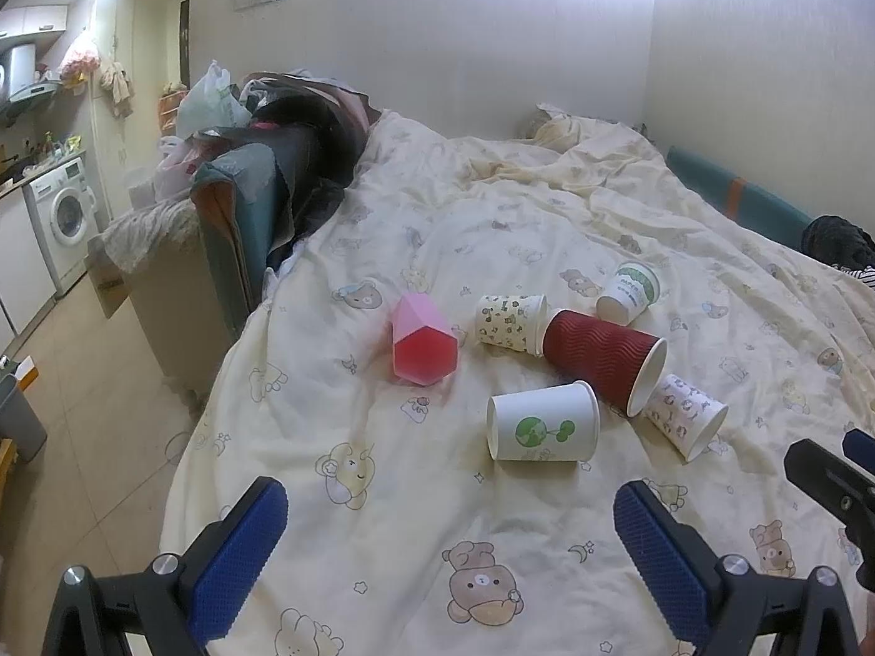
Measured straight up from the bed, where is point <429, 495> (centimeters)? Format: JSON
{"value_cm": 0.0}
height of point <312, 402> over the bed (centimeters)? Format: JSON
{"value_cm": 2.4}
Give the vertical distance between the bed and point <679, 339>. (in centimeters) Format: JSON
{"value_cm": 1.8}
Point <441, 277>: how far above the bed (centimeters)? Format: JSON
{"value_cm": 0.0}
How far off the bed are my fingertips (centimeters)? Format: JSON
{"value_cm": 15.3}
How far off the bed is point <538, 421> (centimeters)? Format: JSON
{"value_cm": 5.0}
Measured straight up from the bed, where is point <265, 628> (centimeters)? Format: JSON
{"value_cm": 2.9}
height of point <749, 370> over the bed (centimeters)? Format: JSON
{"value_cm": 1.7}
